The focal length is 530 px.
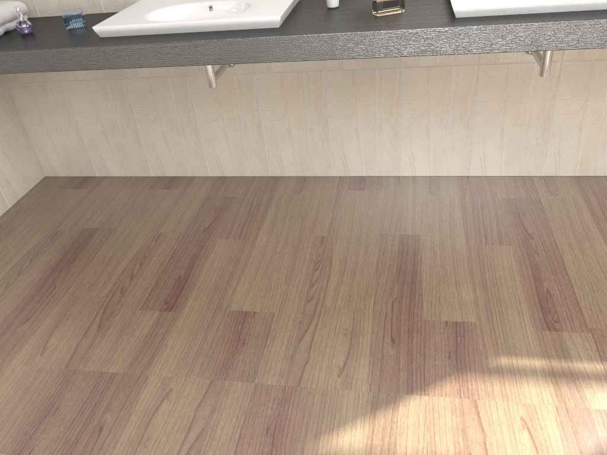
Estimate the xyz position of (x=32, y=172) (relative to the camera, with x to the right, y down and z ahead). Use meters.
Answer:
(-1.36, -0.28, 2.65)

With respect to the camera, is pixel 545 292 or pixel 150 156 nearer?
pixel 545 292

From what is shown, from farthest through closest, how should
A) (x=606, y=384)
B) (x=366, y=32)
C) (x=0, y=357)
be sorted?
(x=0, y=357), (x=366, y=32), (x=606, y=384)

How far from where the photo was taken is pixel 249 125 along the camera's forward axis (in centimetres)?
238

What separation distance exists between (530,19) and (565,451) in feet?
3.85

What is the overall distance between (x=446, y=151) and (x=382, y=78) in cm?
43

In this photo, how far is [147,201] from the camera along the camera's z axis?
2.43 meters

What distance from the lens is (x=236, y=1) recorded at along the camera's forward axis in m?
1.95

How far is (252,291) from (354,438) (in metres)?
0.67

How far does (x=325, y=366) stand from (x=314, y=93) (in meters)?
1.20

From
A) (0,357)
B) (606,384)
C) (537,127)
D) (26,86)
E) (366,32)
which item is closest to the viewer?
(606,384)

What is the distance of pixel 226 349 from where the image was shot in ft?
5.35

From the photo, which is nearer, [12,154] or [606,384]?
[606,384]

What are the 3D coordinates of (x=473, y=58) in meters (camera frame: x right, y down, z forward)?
(0.66, -0.66, 2.05)

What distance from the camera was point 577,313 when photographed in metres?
1.62

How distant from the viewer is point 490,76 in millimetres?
2080

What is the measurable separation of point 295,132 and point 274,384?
4.02 ft

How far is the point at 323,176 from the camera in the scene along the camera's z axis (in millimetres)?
2467

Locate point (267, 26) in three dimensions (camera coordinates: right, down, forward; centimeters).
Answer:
(-12, -66, 172)

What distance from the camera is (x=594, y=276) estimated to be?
1.74 meters

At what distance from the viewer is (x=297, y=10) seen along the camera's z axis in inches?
74.5

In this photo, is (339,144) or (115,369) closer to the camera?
(115,369)

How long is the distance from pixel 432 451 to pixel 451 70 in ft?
4.75
